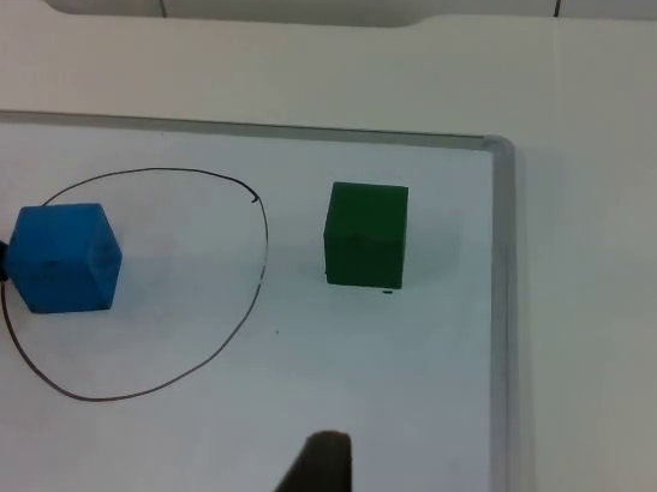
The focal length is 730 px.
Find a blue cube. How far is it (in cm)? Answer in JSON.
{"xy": [63, 255], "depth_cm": 44.2}
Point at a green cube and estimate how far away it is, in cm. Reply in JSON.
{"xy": [364, 237], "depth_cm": 45.3}
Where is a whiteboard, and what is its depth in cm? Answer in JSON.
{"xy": [169, 468], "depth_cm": 40.5}
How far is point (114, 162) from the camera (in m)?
0.578
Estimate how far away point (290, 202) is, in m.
0.546
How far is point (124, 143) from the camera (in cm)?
59.3
